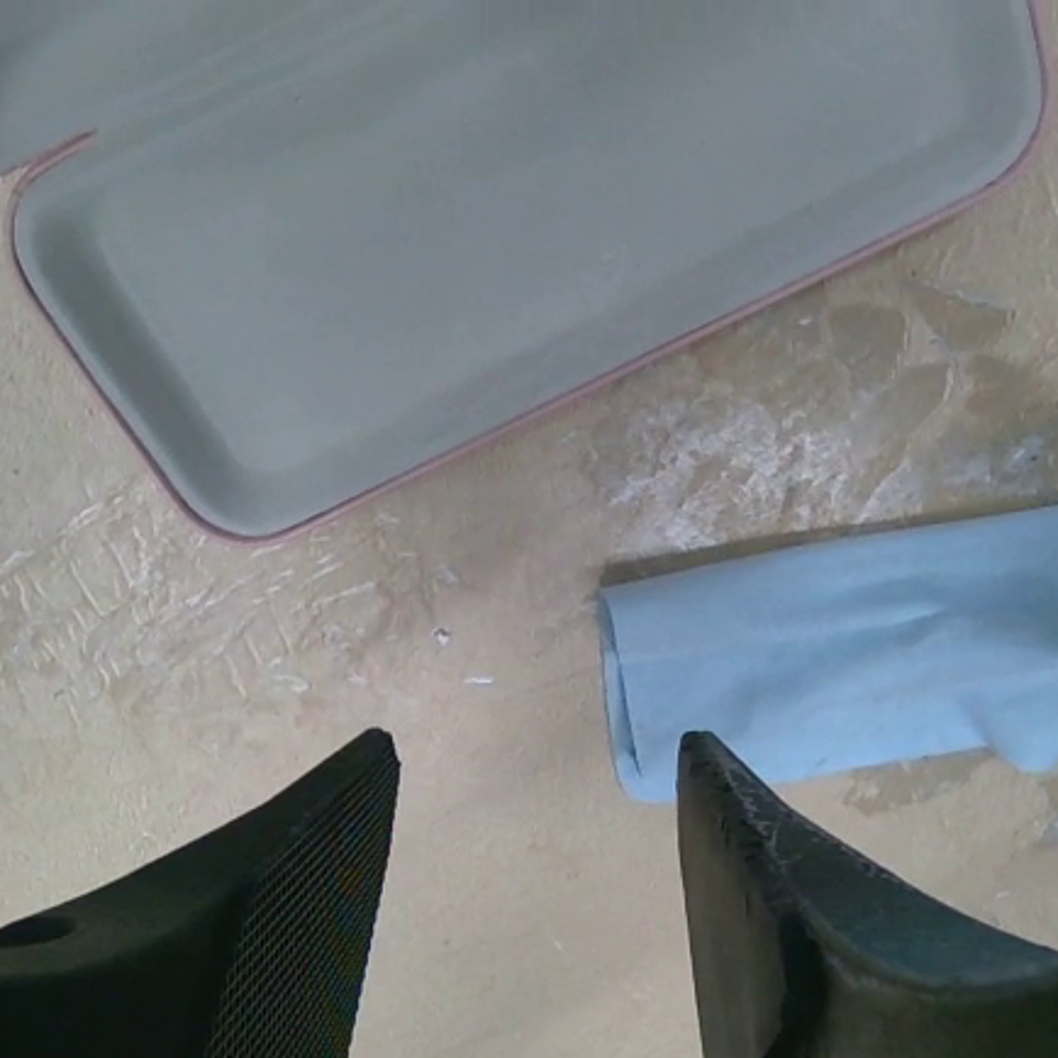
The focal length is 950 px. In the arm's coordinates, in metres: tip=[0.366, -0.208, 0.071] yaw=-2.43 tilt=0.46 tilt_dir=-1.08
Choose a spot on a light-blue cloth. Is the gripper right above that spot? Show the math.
Light-blue cloth: at (1008, 635)
Where the gripper would land: (520, 616)
Error right in the image ≈ 0.110 m
Error up in the image ≈ -0.009 m
Image right, in the arm's axes = (cos(yaw), sin(yaw)) = (cos(-2.43), sin(-2.43)) = (-0.757, -0.653)
Image up, in the arm's axes = (-sin(yaw), cos(yaw)) = (0.653, -0.757)
Move = error right × image right + error up × image up = 0.110 × (-0.757, -0.653) + (-0.009) × (0.653, -0.757) = (-0.089, -0.065) m
New position = tip + move = (0.366, -0.208) + (-0.089, -0.065) = (0.277, -0.273) m
Length of the move = √((-0.089)² + (-0.065)²) = 0.110 m
Lined up (within 0.02 m)? 0.110 ≥ 0.02, so no
